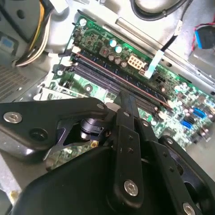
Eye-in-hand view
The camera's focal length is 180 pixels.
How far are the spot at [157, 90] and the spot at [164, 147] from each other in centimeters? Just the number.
16.3

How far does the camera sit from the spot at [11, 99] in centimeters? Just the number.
17.6

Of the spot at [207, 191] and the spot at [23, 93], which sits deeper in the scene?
spot at [23, 93]

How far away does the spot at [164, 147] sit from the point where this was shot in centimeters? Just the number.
9.5

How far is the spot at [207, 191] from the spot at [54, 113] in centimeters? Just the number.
8.3

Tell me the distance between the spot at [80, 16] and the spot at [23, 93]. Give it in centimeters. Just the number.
11.1

